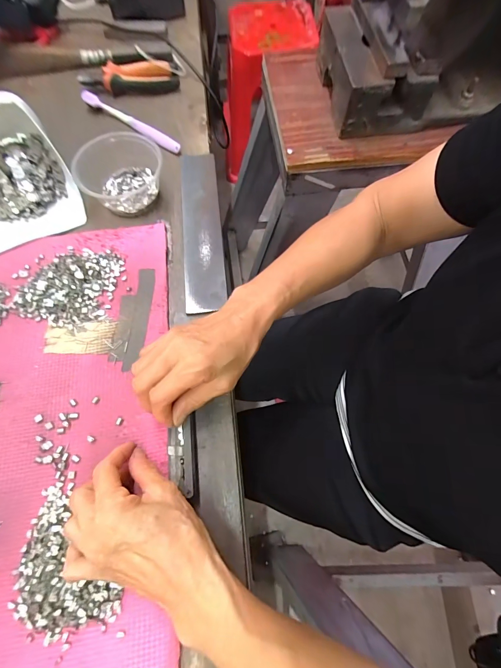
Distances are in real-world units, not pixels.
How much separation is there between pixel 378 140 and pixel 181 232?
0.367 meters

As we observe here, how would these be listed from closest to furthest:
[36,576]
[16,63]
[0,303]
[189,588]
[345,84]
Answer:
[189,588] < [36,576] < [0,303] < [345,84] < [16,63]

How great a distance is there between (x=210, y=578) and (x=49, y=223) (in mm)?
438

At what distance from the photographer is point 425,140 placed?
52.2 centimetres

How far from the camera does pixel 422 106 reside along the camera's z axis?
48.6 cm

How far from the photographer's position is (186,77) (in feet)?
1.703

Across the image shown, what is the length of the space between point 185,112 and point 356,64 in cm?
26.2

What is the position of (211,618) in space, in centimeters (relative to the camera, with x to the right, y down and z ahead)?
(-2.5, 18.7, 20.7)

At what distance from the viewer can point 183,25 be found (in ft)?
1.852

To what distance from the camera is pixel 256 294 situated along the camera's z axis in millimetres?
297

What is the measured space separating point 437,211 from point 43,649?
49.2 cm

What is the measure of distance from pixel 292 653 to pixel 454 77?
28.72 inches

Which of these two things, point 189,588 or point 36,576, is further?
point 36,576

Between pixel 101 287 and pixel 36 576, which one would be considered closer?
pixel 36 576

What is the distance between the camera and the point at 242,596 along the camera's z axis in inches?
8.44

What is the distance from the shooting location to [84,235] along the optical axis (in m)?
0.393

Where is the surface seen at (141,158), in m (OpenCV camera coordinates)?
(-0.145, -0.234, 0.418)

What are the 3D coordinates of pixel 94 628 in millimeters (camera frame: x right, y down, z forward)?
(-127, 240, 256)

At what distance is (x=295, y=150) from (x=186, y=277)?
0.303 metres

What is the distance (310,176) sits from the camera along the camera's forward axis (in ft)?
1.727

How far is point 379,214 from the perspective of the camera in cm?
32.4

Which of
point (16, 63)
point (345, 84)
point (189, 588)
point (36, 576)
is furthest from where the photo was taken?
point (16, 63)

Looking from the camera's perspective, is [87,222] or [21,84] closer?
[87,222]
